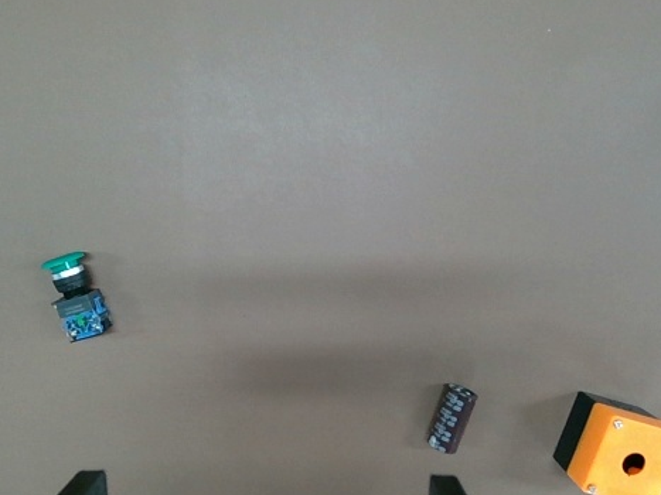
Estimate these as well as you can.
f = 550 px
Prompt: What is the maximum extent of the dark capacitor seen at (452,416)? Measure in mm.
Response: About 65 millimeters.

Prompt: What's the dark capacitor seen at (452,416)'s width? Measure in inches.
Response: My estimate is 1.3 inches.

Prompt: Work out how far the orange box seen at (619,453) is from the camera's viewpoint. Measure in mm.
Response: 490 millimeters.

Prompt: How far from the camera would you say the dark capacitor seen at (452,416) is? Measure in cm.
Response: Depth: 51.7 centimeters.

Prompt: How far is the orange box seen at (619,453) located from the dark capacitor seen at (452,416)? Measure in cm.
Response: About 14.9 centimeters apart.

